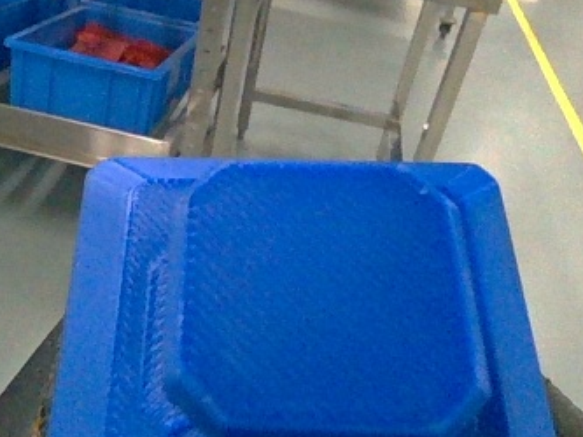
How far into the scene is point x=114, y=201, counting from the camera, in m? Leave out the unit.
0.072

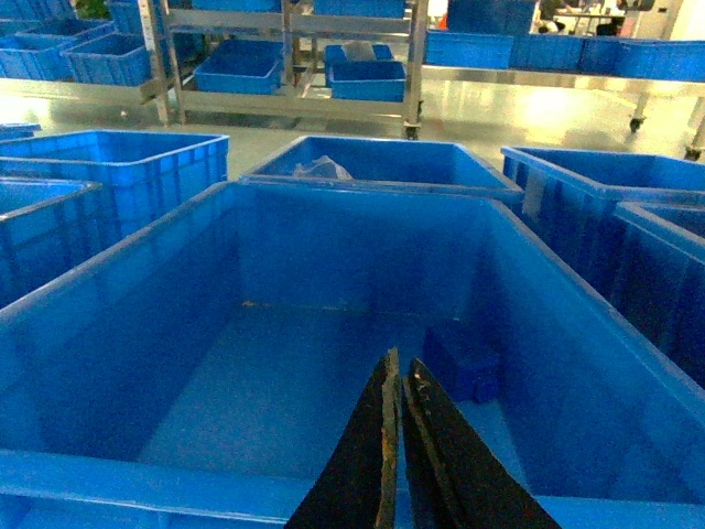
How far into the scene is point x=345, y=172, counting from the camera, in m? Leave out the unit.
0.765

